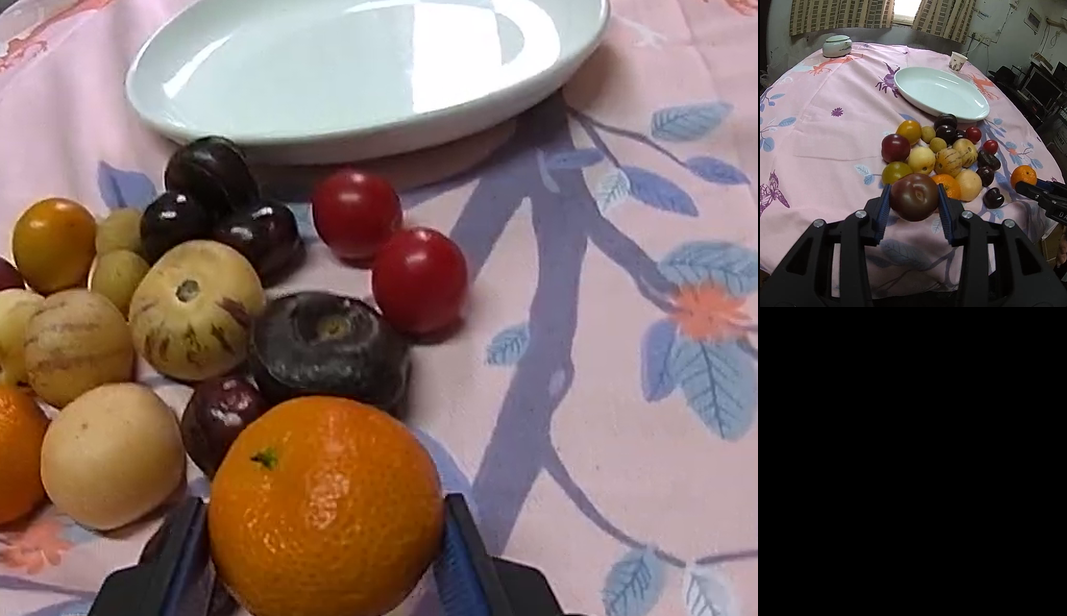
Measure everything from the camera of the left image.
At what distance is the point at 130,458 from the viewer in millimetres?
165

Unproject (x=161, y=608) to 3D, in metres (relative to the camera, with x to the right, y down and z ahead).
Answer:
(-0.030, 0.041, 0.078)

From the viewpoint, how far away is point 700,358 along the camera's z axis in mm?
176

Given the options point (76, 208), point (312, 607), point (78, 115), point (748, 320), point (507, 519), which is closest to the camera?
point (312, 607)

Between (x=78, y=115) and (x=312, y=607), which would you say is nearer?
(x=312, y=607)

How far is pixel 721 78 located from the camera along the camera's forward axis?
0.266 metres

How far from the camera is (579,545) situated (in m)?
0.149

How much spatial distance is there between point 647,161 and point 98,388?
0.221 meters

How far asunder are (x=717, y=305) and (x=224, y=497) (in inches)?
6.44

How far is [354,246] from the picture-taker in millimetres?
222

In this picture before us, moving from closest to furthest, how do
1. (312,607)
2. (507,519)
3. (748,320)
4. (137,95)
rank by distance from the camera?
(312,607), (507,519), (748,320), (137,95)

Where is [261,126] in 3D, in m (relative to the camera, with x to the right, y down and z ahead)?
(-0.056, -0.088, 0.298)

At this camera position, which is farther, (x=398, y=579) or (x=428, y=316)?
(x=428, y=316)

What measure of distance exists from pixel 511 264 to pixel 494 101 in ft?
0.209

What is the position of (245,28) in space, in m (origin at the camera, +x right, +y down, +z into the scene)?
(-0.081, -0.178, 0.374)

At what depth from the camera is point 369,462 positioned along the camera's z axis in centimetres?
10.2

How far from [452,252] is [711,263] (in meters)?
0.093

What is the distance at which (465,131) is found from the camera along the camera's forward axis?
9.64 inches

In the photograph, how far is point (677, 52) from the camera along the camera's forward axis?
29.0 cm

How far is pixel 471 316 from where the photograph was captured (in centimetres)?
20.6

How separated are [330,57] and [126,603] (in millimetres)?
315
